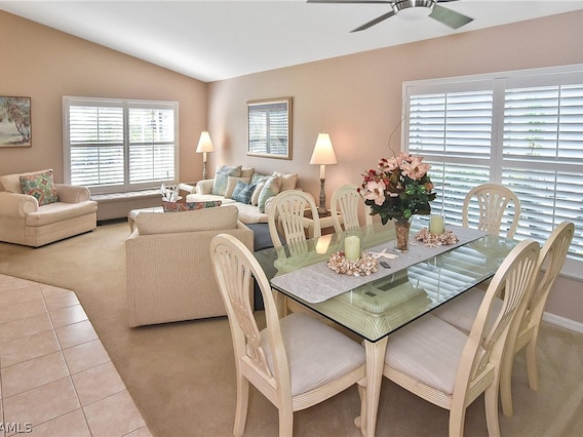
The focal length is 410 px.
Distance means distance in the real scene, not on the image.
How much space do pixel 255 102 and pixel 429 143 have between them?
3368 mm

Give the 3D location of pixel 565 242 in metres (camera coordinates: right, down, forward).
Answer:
(1.41, 0.12, 2.13)

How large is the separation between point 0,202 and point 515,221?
5799 mm

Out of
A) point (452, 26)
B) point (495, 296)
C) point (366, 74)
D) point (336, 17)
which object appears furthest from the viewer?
point (366, 74)

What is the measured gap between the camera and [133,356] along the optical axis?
2.82 meters

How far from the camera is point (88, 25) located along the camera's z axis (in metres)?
5.72

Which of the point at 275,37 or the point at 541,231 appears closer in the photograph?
the point at 541,231

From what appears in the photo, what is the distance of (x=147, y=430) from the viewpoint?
83.2 inches

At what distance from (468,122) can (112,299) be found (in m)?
3.63

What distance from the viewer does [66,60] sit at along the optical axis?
631cm

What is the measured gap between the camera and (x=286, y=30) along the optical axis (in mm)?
4535

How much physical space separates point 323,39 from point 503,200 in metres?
2.63

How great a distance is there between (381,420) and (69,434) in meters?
1.61

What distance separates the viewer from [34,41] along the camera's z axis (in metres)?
5.97

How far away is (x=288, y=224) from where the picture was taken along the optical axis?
10.3ft

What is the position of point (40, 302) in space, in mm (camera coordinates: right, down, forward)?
(-2241, 747, 3651)

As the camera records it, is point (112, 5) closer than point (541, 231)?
No

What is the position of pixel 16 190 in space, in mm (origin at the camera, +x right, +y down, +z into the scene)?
(-3699, -380, 5506)

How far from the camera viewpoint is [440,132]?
399 centimetres

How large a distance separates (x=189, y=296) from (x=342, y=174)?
271 cm

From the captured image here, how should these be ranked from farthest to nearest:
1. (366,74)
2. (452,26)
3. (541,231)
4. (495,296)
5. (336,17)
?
1. (366,74)
2. (336,17)
3. (541,231)
4. (452,26)
5. (495,296)

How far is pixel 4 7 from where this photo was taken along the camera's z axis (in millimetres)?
5551

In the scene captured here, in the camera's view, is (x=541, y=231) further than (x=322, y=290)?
Yes
